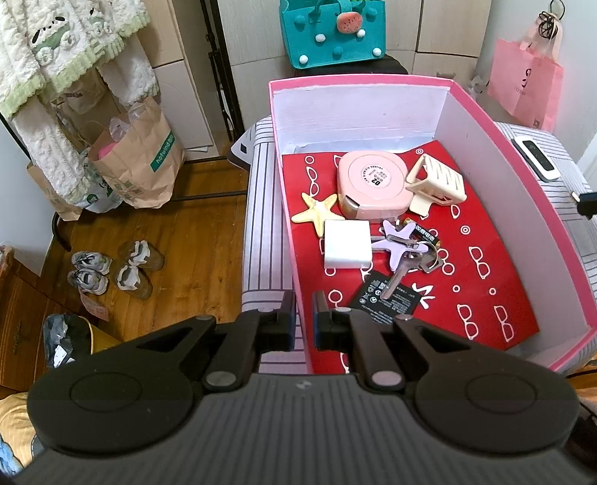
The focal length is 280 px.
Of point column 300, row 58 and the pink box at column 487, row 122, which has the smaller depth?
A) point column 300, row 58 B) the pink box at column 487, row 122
B)
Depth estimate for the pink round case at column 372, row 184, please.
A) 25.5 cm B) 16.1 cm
A)
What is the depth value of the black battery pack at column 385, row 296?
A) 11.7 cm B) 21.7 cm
B)
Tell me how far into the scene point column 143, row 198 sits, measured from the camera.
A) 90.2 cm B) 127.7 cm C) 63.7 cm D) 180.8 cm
A)
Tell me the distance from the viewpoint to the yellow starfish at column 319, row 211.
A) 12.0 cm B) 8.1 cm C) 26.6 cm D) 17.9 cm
C)
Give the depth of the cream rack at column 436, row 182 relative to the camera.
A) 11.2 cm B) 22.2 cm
B)
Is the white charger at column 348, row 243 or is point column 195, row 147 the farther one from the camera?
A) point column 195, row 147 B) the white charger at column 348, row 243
A)
